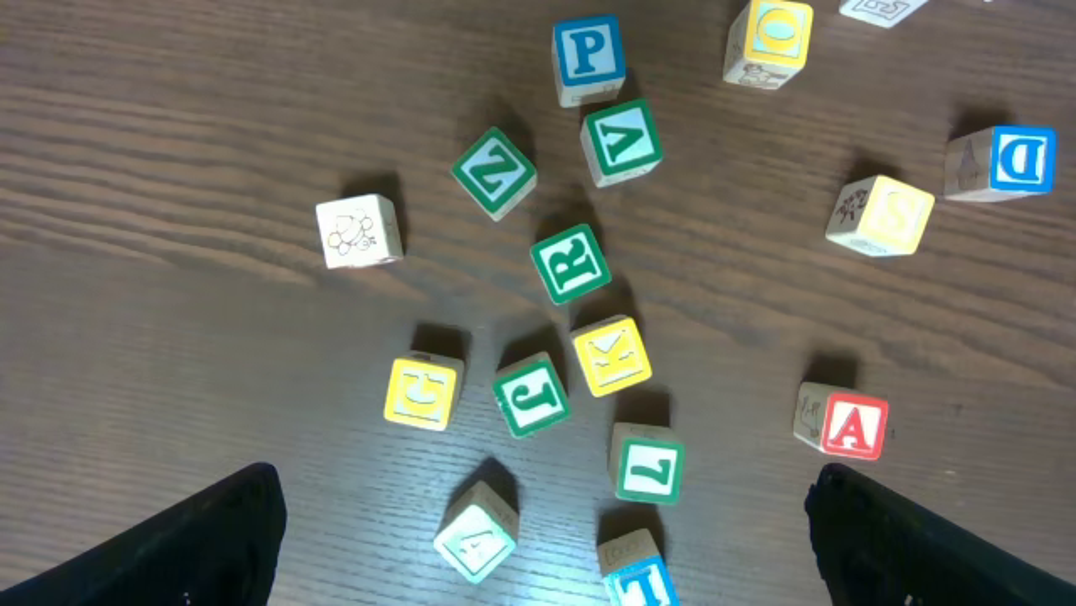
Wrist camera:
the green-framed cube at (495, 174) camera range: 0.252 m
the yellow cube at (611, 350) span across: 0.030 m
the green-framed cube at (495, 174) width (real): 0.033 m
